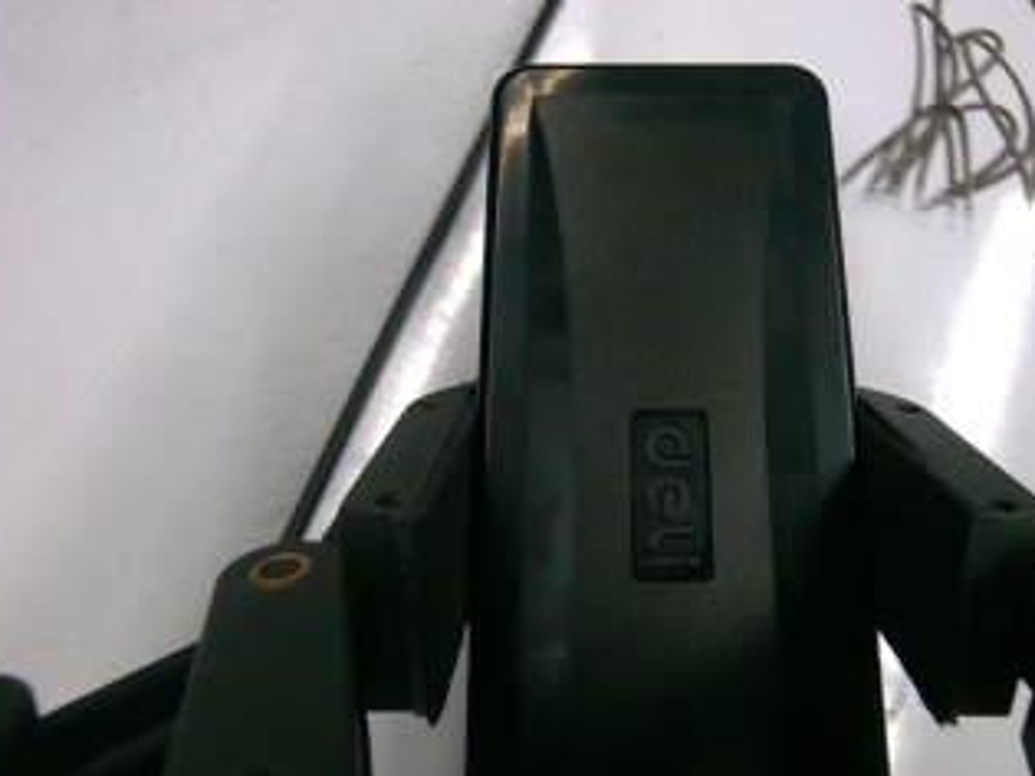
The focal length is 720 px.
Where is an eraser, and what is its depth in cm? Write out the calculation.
Location: (665, 412)
Opposite edges: (484, 427), (849, 427)
Size in pixels = 849 - 484 = 365 px
Actual size ≈ 4.2 cm
Distance from the camera = focal length · actual size / size in pixels = 720 · 4.2 / 365 = 8.3 cm
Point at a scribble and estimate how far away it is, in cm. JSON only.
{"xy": [961, 100], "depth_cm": 13.7}
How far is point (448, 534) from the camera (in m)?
0.074
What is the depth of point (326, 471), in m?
0.124
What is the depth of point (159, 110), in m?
0.144
